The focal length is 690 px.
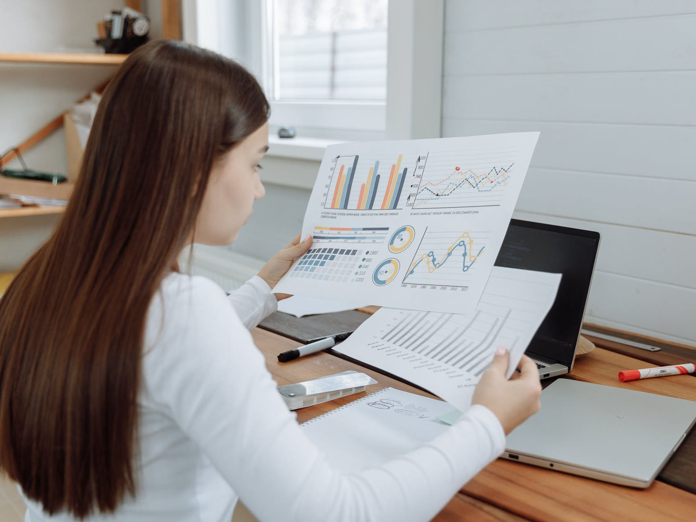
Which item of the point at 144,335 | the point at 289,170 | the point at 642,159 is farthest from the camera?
the point at 289,170

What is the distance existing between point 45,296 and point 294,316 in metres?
0.75

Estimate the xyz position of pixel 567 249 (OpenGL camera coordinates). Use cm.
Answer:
(34, 2, -107)

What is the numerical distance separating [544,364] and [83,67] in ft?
7.52

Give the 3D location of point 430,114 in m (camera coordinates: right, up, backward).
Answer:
(0.21, 0.37, -1.77)

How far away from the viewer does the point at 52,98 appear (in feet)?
8.74

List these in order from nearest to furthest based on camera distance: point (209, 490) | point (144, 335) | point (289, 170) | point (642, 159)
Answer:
point (144, 335) < point (209, 490) < point (642, 159) < point (289, 170)

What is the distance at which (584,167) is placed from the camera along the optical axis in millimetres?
1498

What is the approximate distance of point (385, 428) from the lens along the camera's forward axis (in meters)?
0.89

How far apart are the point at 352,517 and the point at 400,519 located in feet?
0.17

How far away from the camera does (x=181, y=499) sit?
0.73 m

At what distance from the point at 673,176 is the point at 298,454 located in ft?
3.49

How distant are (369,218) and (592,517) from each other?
470 millimetres

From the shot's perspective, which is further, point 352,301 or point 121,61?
point 121,61

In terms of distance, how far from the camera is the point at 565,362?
108 cm

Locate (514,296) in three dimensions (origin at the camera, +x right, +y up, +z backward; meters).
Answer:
(0.20, -0.04, -0.84)

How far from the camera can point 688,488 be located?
75 cm

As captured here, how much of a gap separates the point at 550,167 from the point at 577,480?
0.93m

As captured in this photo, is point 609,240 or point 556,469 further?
point 609,240

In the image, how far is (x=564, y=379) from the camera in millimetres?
1049

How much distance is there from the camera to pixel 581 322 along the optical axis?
1.05m

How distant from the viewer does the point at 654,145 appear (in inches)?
54.1

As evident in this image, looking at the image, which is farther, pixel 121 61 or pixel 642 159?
pixel 121 61
